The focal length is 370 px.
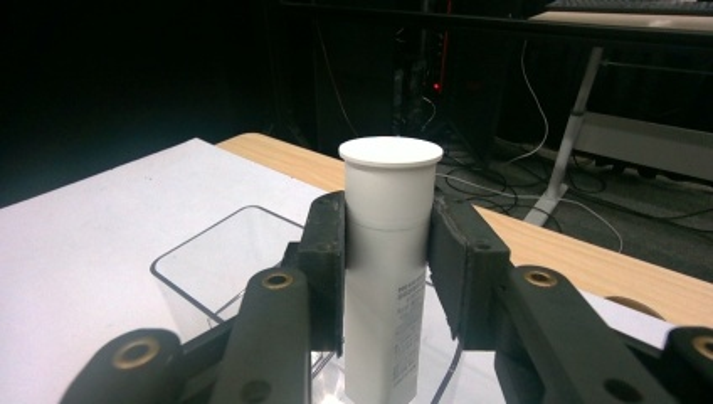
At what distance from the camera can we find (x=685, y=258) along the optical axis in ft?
4.01

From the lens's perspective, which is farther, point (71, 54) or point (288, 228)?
point (71, 54)

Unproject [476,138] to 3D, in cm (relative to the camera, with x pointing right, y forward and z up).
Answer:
(57.3, 173.0, 29.6)

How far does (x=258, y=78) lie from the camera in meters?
1.22

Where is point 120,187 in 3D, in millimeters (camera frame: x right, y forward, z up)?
(-270, 417, 16)

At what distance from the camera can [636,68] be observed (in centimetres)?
125.3

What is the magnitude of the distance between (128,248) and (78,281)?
0.151 feet

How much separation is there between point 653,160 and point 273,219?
62.39 inches

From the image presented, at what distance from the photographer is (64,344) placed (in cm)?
24.4

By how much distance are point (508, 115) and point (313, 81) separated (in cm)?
97.9

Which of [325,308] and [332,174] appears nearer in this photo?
[325,308]

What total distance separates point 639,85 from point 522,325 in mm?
1607

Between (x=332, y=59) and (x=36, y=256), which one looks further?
(x=332, y=59)

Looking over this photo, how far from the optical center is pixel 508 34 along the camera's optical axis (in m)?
0.83

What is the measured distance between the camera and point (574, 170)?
5.692 ft

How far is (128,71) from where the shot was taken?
83.3 centimetres

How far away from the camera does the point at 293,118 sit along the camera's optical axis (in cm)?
154.2
